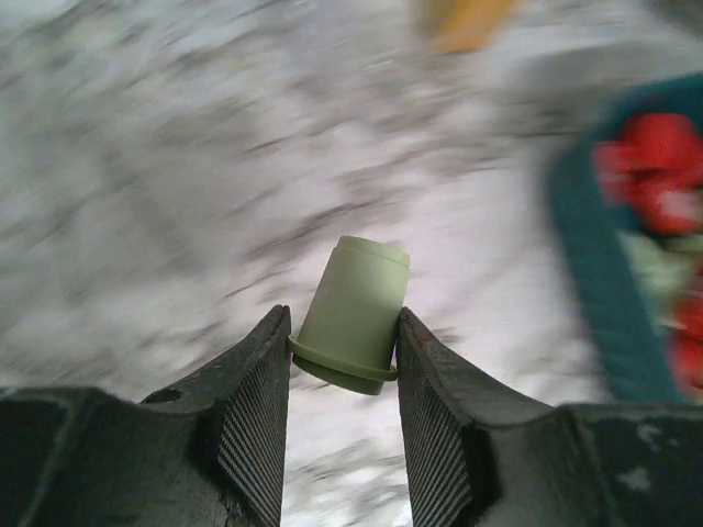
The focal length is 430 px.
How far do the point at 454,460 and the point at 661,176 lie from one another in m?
0.299

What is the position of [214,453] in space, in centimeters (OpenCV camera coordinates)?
(-2.1, 2.9, 6.6)

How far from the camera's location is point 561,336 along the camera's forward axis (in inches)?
11.06

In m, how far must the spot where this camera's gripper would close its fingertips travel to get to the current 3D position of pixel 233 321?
0.106

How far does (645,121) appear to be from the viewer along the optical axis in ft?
0.871

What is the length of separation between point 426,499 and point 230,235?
7.49 inches

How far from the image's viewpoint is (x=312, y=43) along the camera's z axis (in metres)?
0.273

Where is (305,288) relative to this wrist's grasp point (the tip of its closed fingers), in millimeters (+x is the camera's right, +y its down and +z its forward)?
(-20, -5, 99)

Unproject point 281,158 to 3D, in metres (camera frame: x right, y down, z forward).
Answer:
(-0.042, -0.064, 0.257)

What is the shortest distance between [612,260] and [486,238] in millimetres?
73

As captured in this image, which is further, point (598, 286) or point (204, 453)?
point (598, 286)

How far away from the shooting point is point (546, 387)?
273 millimetres

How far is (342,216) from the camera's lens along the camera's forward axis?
0.260 meters

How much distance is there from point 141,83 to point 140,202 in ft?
0.232

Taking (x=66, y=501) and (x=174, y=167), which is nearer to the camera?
(x=66, y=501)

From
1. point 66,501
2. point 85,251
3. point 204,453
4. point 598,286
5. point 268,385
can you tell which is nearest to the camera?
point 66,501

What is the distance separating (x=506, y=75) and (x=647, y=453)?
32.3 centimetres

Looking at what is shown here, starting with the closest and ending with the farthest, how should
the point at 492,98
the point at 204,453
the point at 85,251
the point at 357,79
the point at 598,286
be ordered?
the point at 204,453, the point at 85,251, the point at 598,286, the point at 357,79, the point at 492,98

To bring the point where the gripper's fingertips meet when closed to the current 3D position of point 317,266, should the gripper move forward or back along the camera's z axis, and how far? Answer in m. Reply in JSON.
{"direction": "forward", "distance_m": 0.102}

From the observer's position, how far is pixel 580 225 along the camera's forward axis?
25.6 cm

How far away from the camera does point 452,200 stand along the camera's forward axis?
278 millimetres

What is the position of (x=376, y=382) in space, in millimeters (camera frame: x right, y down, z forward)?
(7, 34, 126)

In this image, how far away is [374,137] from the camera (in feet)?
0.895

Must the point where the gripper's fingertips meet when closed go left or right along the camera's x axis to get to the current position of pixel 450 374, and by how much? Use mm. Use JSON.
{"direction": "right", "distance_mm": 27}

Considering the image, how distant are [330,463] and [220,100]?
219mm

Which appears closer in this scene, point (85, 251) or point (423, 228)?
point (85, 251)

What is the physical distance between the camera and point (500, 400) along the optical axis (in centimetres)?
7.3
